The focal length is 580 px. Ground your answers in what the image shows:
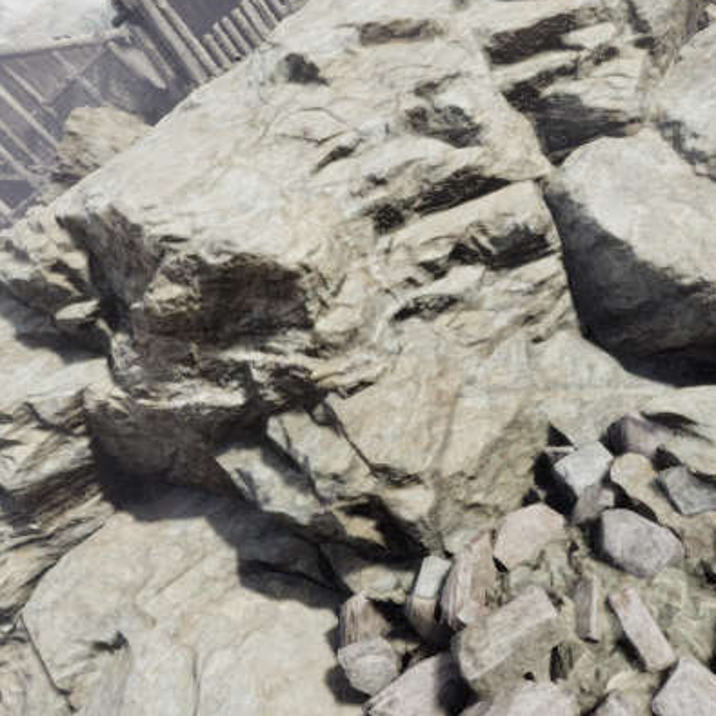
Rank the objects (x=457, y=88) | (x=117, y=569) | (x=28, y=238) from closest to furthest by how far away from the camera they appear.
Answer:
1. (x=457, y=88)
2. (x=28, y=238)
3. (x=117, y=569)

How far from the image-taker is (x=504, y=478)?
22.0 feet

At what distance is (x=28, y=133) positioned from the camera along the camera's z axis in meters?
33.0

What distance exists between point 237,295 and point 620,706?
543 cm

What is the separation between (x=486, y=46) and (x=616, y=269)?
349 cm

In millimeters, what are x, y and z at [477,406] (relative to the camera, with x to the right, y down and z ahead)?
(1449, 582, 6795)

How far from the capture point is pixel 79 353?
8855 millimetres

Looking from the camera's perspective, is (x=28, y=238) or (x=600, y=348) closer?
(x=600, y=348)

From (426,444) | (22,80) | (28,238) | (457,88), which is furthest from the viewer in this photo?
(22,80)

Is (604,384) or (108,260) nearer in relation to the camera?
(604,384)

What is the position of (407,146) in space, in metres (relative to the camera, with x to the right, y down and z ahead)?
(0.68, -2.67, 7.47)

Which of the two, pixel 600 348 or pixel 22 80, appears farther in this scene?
pixel 22 80

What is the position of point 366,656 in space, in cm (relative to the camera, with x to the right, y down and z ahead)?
(12, 325, 619)

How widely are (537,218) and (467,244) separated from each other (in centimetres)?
91

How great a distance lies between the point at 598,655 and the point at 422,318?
4236 millimetres

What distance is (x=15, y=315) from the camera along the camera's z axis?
925cm

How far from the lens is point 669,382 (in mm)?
6877

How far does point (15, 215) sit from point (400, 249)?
3169 cm

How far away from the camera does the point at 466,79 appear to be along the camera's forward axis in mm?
7533

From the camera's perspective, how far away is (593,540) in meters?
5.71

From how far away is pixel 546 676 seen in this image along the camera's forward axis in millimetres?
4781

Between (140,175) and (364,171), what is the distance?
2661 mm

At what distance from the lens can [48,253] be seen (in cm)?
813
